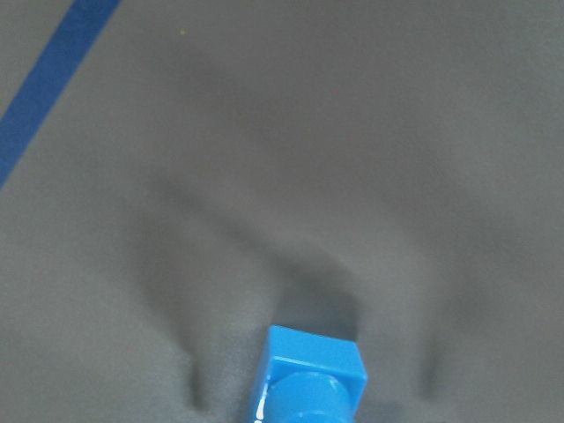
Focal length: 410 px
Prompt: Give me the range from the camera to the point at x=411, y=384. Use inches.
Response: Close to 5.7 in.

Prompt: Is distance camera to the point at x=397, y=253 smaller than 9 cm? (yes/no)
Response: no

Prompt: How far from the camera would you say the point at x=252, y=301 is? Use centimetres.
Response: About 13.4 cm from the camera.

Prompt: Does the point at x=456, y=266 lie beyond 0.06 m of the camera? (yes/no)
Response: yes

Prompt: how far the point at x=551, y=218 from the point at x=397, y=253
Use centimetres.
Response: 4.9 cm

